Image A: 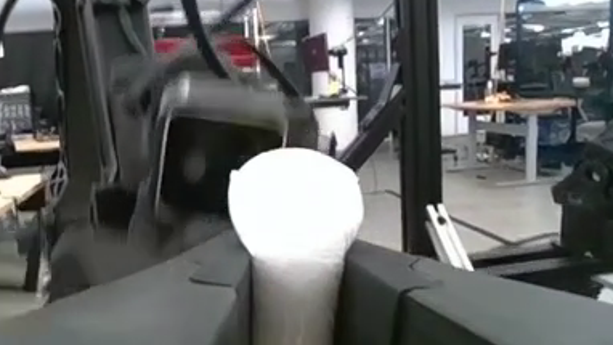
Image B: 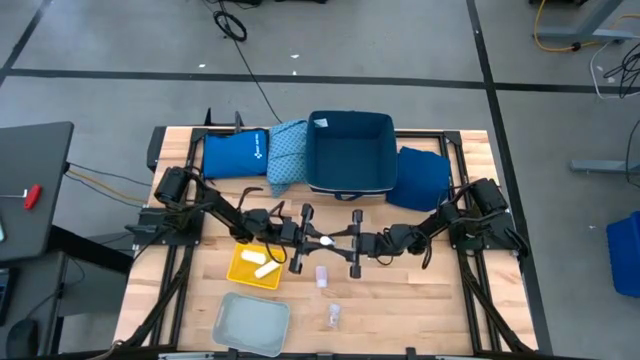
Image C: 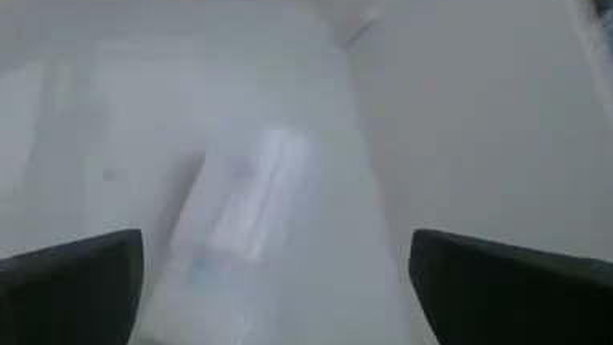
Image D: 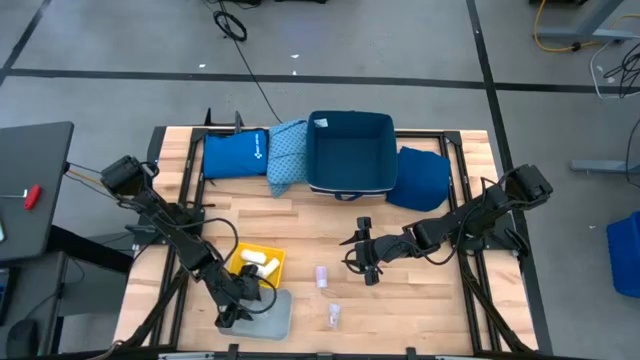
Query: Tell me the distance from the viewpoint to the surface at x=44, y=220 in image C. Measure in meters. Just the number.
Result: 0.13
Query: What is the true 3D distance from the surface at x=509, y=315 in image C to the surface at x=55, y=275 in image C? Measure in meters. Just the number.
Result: 0.07
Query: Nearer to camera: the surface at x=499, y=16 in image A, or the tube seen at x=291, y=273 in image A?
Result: tube seen at x=291, y=273 in image A
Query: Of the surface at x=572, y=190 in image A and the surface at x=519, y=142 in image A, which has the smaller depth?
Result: surface at x=572, y=190 in image A
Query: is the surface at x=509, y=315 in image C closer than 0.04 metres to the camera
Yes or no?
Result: no
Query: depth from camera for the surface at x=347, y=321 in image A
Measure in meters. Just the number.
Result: 0.08
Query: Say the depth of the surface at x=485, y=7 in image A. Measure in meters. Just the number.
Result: 5.18
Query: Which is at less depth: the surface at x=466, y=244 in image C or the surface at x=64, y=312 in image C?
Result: surface at x=64, y=312 in image C
